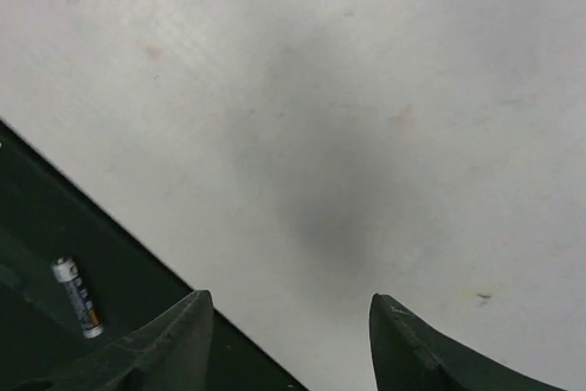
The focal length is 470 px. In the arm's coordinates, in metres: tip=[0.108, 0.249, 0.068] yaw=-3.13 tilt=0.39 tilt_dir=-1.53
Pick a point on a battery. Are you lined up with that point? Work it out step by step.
Battery: pixel (65, 269)
Going straight down, the gripper lands at: (293, 214)
Error right in the picture ≈ -0.108 m
Error up in the picture ≈ -0.027 m
Picture right, in the arm's axes = (cos(yaw), sin(yaw)) = (cos(-3.13), sin(-3.13)) = (-1.000, -0.012)
Picture up, in the arm's axes = (-sin(yaw), cos(yaw)) = (0.012, -1.000)
Move = error right · picture right + error up · picture up = -0.108 · (-1.000, -0.012) + (-0.027) · (0.012, -1.000) = (0.108, 0.028) m
New position = tip + move = (0.108, 0.249) + (0.108, 0.028) = (0.216, 0.277) m
Length of the move = √(0.108² + 0.028²) = 0.112 m
Lined up (within 0.02 m)? 0.112 ≥ 0.02, so no
